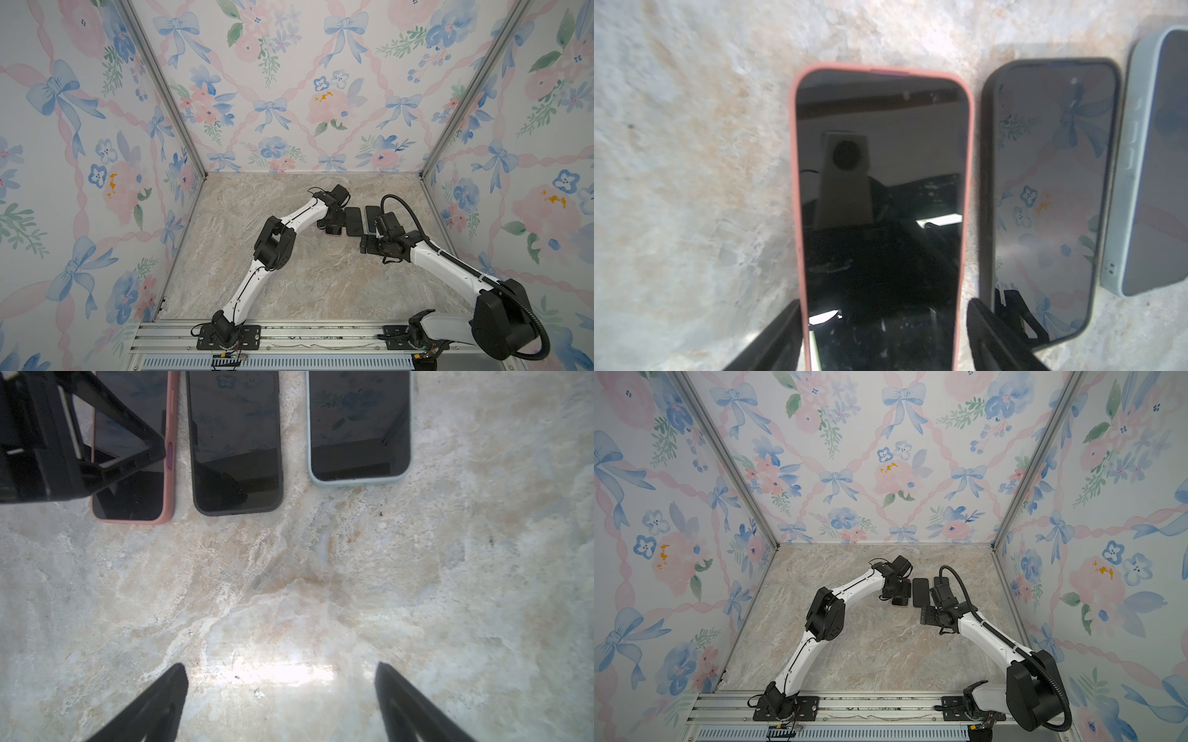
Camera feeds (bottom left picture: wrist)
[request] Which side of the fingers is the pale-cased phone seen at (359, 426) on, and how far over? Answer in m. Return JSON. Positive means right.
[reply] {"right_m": 0.058}
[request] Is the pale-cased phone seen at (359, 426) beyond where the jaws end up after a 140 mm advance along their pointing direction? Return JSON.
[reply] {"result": false}
